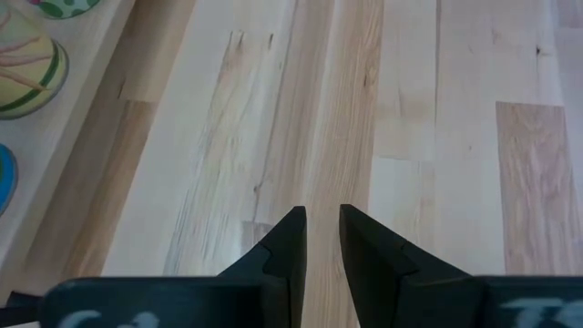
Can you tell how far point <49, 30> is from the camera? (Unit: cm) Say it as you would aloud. Twenty-two centimetres.
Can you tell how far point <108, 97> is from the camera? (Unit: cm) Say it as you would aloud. Twenty-five centimetres.
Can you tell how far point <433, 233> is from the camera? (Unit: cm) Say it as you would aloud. Nineteen centimetres.
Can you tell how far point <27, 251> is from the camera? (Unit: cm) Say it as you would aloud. Seventeen centimetres.
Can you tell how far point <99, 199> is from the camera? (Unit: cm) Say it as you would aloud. Twenty-two centimetres.
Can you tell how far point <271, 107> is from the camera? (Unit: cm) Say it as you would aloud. Twenty-three centimetres.
